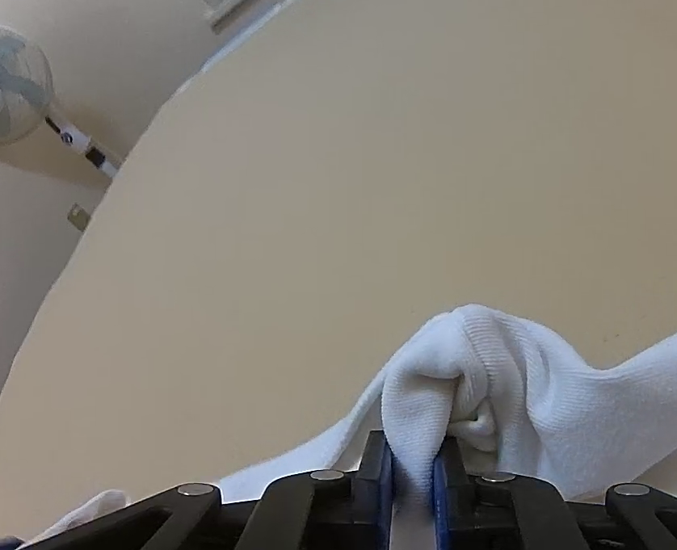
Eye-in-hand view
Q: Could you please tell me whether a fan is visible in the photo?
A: Yes, a fan is visible at the upper left.
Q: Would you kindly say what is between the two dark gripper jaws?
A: A fold of white fabric
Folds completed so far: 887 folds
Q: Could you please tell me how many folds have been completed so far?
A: 887 folds
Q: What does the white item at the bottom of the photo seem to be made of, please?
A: Soft knitted fabric
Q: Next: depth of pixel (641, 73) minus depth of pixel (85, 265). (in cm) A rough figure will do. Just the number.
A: -57
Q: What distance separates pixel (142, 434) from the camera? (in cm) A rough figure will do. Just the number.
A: 40
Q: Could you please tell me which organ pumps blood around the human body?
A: The heart
